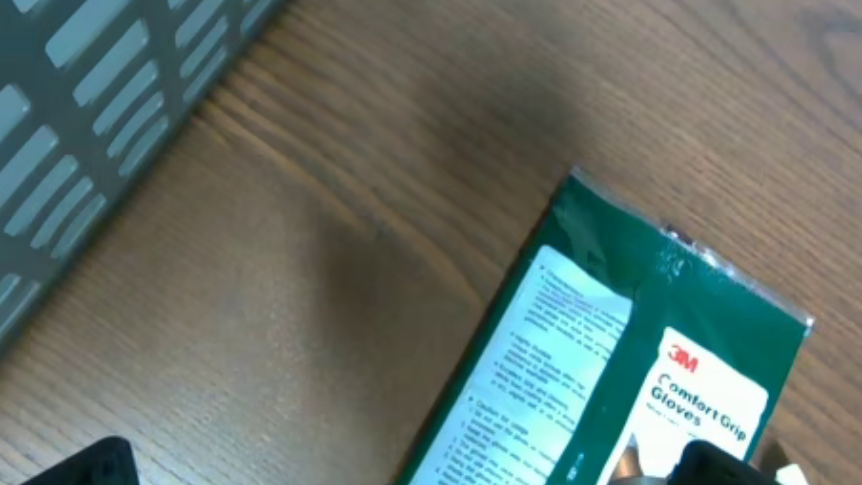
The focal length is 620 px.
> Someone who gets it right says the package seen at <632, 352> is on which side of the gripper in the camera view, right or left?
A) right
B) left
A
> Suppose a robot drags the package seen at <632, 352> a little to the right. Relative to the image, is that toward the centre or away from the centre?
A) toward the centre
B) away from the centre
B
